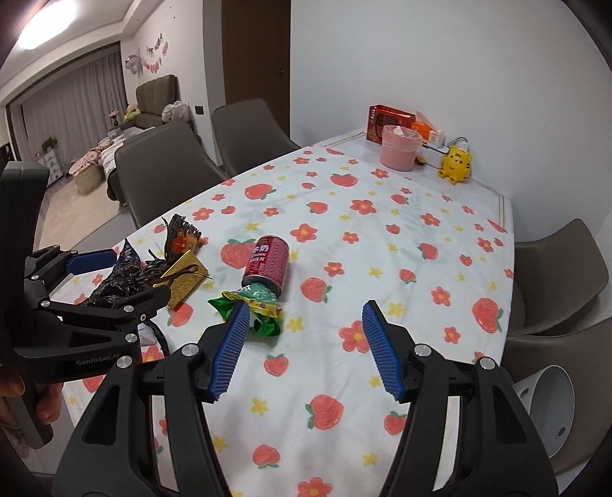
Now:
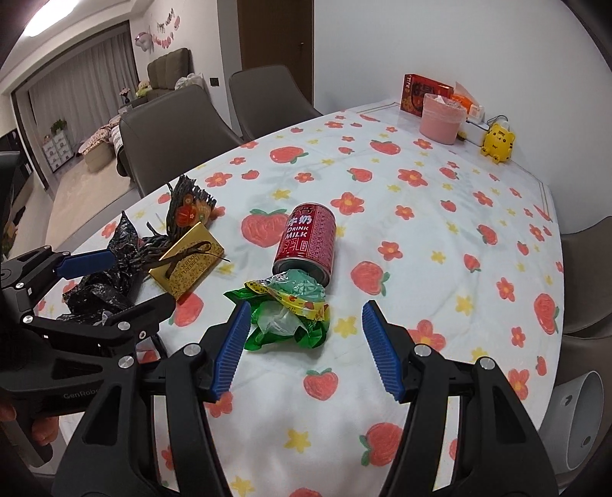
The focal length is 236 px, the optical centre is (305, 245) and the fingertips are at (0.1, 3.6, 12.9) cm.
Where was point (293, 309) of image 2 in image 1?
[252, 308]
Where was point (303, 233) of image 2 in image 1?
[262, 257]
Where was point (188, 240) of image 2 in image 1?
[181, 263]
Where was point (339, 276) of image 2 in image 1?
[292, 288]
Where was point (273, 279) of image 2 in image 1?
[241, 290]
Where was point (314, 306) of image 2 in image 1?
[266, 306]
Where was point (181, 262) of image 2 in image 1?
[176, 280]
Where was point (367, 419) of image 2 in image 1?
[311, 392]
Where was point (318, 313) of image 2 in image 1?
[270, 311]
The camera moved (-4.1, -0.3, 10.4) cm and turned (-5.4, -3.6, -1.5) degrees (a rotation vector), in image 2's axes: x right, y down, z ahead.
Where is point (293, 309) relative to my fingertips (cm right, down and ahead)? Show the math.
Match in image 1: (252, 308)
Lens distortion: too large to triangulate
Estimated depth ~ 19.7 cm
Right of the camera ~ -1.0 cm
Down from the camera ~ 5.5 cm
Offset = (right, down, depth) - fingertips = (-1.0, 5.5, 19.7) - (0.1, 3.6, 12.9) = (-1.1, 1.9, 6.8) cm
Between the fingers? no
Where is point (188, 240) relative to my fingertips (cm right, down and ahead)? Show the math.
Match in image 1: (181, 263)
Lens distortion: too large to triangulate
Estimated depth ~ 27.4 cm
Right of the camera ~ -14.9 cm
Down from the camera ~ -0.7 cm
Offset = (right, down, depth) - fingertips = (-14.9, -0.7, 27.4) - (0.1, 3.6, 12.9) = (-15.0, -4.3, 14.5) cm
Between the fingers? no
